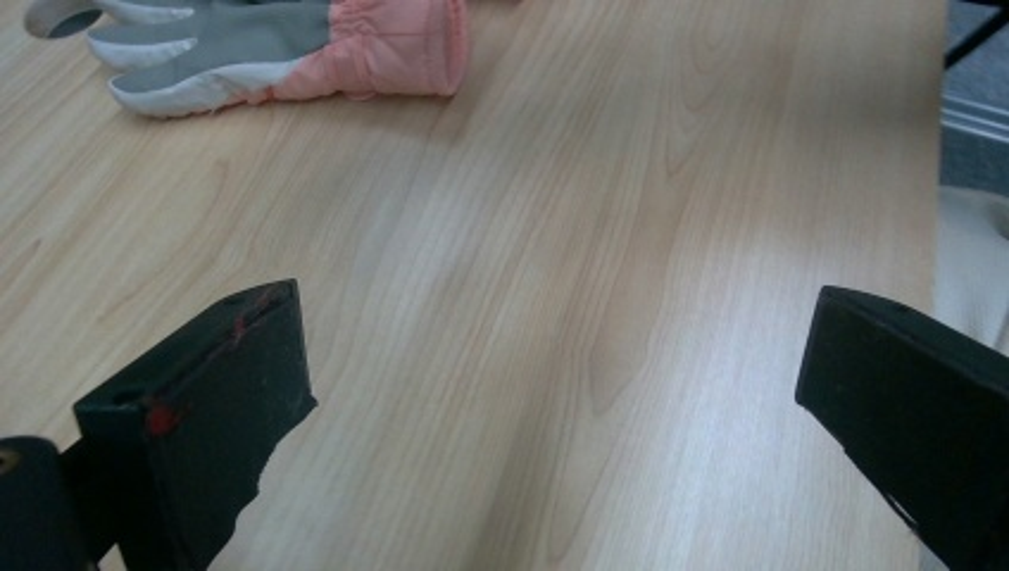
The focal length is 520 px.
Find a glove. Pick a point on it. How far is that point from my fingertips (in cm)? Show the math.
Where the fingertips would meet: pixel (548, 320), depth ~ 11.4 cm
Glove: pixel (229, 53), depth ~ 26.5 cm
Ahead = object depth - fingertip depth = 26.5 - 11.4 = 15.1 cm
Right of the fingertips ~ -15.1 cm
Down from the fingertips ~ -12.8 cm
Total distance = sqrt(ahead**2 + right**2 + down**2) = sqrt(15.1**2 + (-15.1)**2 + (-12.8)**2) = 24.9 cm
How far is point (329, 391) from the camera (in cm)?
21.9
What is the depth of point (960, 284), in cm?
25.4
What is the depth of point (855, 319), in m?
0.078
